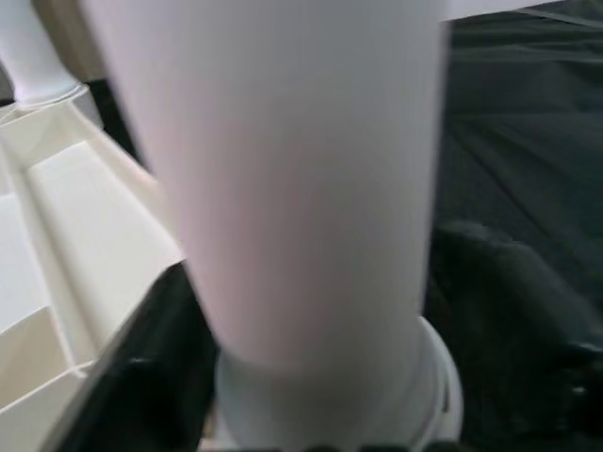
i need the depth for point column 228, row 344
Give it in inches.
Roughly 2.5 inches

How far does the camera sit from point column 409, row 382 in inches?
Roughly 2.6 inches

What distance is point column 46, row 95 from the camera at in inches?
Roughly 11.8 inches

